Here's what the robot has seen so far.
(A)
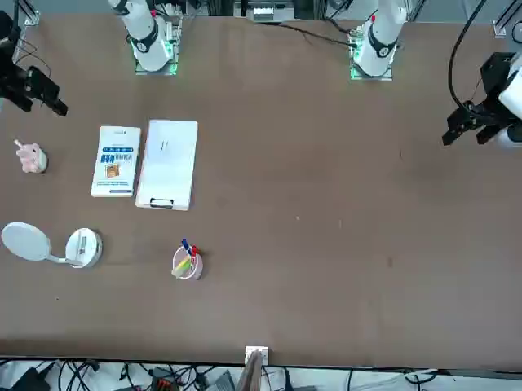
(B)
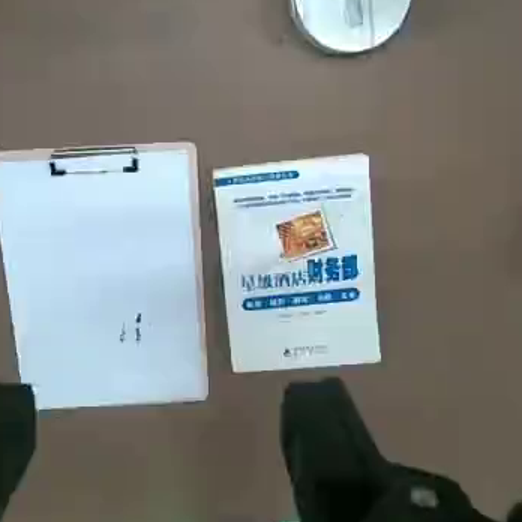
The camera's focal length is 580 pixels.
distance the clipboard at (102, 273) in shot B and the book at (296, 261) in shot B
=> Around 22 centimetres.
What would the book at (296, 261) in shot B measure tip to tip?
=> About 24 centimetres.
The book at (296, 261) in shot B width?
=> It's about 17 centimetres across.
